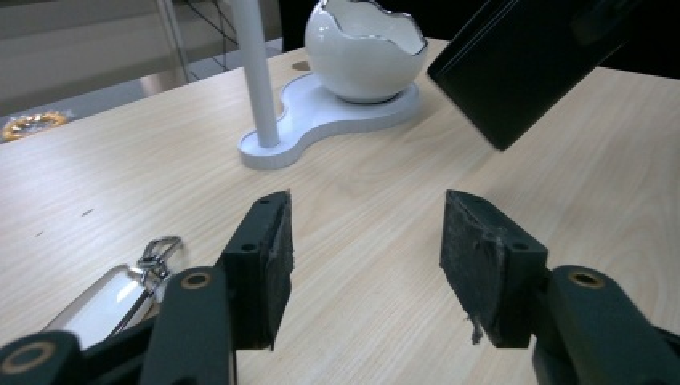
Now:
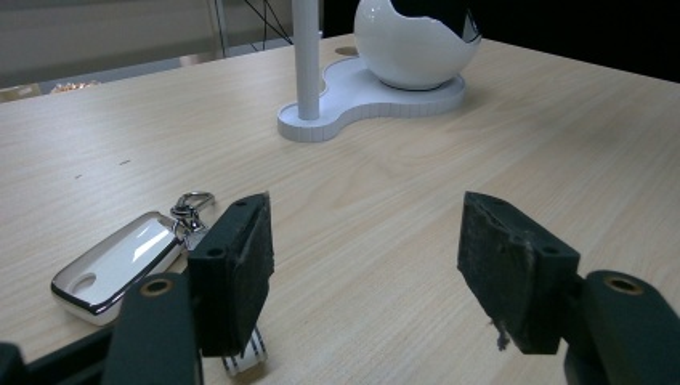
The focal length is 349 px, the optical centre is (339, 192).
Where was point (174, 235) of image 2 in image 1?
[143, 287]
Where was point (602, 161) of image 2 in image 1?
[550, 156]
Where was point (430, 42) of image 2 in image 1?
[379, 59]
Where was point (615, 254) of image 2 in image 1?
[563, 250]
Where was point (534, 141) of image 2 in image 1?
[487, 144]
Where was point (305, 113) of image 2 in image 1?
[265, 140]
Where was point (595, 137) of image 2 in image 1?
[543, 132]
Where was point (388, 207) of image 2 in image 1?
[353, 229]
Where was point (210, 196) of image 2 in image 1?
[178, 239]
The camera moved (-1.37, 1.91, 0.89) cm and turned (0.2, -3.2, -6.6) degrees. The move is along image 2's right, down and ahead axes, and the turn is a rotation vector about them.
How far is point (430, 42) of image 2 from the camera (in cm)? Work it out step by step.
In image 1: (379, 59)
Lens distortion: small
Corrected for the turn = (379, 59) rotated by (-0.2, 3.2, 6.6) degrees = (414, 66)
Parallax in y = 66 - 42 = 24 px
Pixels from centre = 66 - 192 = -126 px
Depth = (focal length * move down - pixels from centre * move ahead) / parallax = (349 * 1.91 - (-126) * 0.89) / 24 = (666.59 - (-112.14)) / 24 = 778.73 / 24 = 32.4 cm
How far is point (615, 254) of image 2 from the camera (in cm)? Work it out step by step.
In image 1: (563, 250)
Lens distortion: small
Corrected for the turn = (563, 250) rotated by (-0.2, 3.2, 6.6) degrees = (583, 281)
Parallax in x = 583 - 615 = -32 px
Pixels from centre = 583 - 339 = 244 px
Depth = (focal length * move right - pixels from centre * move ahead) / parallax = (349 * (-1.37) - 244 * 0.89) / (-32) = (-478.13 - 217.16) / (-32) = -695.29 / (-32) = 21.7 cm
